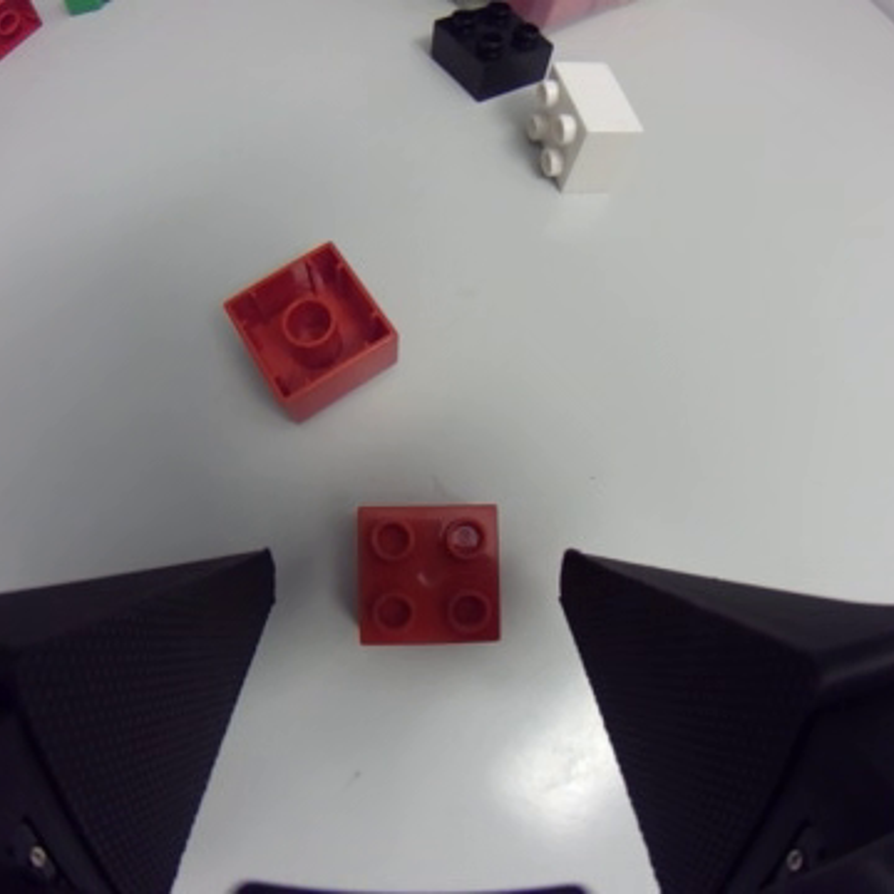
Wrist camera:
The dark red brick: how wide? -> 3.1 centimetres.
How far off is the dark red brick from whoever took this picture? -> 12.1 centimetres.
